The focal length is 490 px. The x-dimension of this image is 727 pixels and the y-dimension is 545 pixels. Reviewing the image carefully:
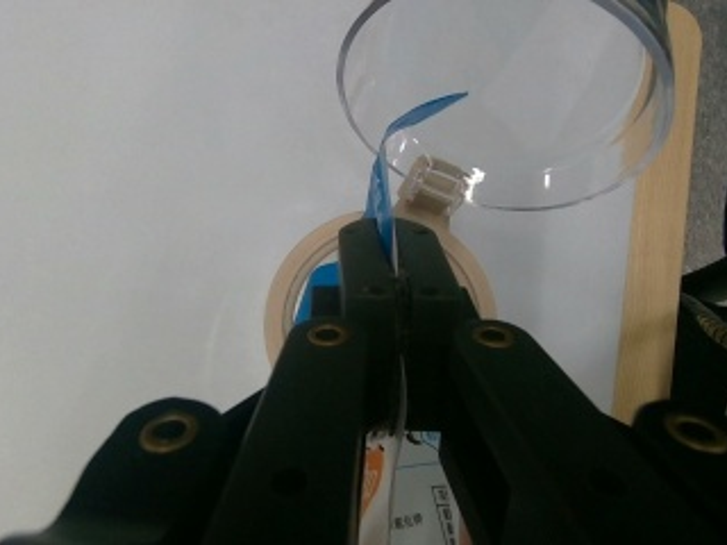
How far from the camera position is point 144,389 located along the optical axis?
0.798 ft

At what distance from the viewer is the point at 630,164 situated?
0.416ft

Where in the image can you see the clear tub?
(548,112)

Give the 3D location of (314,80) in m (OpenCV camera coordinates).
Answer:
(-0.028, -0.109, 0.278)

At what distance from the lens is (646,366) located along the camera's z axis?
275 millimetres

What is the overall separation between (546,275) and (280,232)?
14.8cm

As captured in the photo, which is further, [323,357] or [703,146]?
[703,146]

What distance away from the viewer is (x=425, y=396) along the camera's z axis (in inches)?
3.53

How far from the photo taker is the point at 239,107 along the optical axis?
27.1 cm

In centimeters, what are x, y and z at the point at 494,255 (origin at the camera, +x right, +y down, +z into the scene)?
(7.1, -0.9, 27.4)

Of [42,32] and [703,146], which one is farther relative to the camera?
[703,146]

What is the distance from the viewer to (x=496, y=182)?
6.23 inches

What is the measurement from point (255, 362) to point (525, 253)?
158 millimetres

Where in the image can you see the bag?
(378, 189)

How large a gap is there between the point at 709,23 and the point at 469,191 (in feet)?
4.50

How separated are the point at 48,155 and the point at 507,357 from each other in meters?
0.27

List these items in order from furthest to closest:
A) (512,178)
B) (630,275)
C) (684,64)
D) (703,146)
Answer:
(703,146) → (684,64) → (630,275) → (512,178)

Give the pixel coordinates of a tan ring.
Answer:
[285,307]

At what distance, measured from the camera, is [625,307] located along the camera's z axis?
0.28 meters

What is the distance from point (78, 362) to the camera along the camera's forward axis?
0.794 ft
